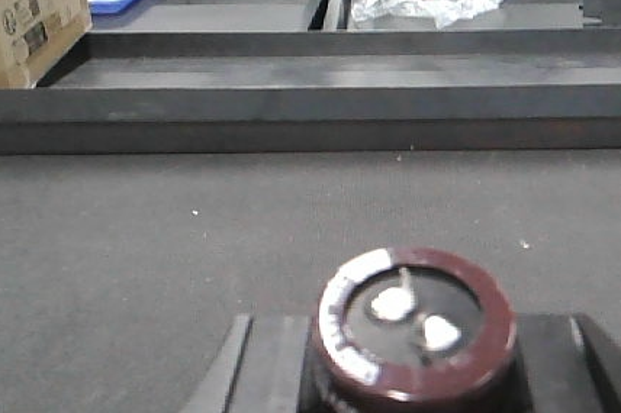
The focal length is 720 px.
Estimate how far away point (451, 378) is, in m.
0.097
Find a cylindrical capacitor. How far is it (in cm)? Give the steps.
Position in the image: (412, 339)
Opposite edges: (321, 395), (504, 395)
Size in the image = 504 − 321 = 183 px
Actual size ≈ 2.5 cm
Distance from the camera = focal length × actual size / size in the image = 720 × 2.5 / 183 = 9.8 cm
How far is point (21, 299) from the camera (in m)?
0.572
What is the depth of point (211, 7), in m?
1.565
